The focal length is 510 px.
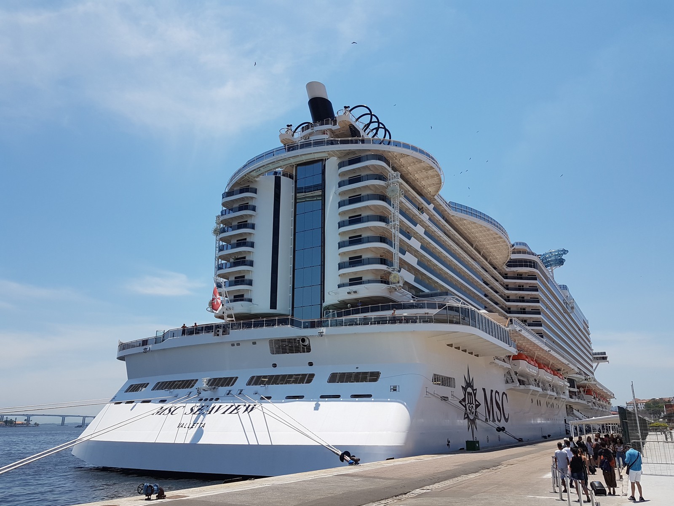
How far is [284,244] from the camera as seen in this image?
129 feet

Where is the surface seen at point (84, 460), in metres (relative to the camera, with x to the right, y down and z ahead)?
(-14.61, 11.98, 29.42)

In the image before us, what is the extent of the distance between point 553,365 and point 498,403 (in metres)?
28.3

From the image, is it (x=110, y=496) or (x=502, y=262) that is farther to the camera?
(x=502, y=262)

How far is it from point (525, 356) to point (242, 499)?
39.0m

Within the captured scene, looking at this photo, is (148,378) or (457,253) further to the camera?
(457,253)

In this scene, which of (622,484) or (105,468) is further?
(105,468)

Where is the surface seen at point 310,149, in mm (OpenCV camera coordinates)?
(-2047, -7880, 38906)

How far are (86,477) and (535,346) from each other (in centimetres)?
4128

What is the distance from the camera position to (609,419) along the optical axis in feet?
84.3

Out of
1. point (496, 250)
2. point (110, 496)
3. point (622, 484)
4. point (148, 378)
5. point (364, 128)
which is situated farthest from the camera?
point (496, 250)

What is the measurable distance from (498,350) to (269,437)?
62.4 feet

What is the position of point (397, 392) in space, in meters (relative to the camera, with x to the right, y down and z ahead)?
(3.15, 7.23, 26.31)

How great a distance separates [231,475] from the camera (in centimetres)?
2455

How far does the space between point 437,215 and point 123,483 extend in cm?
3509

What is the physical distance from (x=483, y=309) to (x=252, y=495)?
4711 centimetres

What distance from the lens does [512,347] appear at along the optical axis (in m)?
38.5

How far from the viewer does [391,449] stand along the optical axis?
2339 cm

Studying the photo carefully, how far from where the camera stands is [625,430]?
18938mm

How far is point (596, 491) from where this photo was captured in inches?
524

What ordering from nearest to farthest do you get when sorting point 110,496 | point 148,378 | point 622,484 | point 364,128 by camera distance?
1. point 622,484
2. point 110,496
3. point 148,378
4. point 364,128

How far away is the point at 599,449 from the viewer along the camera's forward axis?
60.1 feet

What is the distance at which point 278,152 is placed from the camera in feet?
131
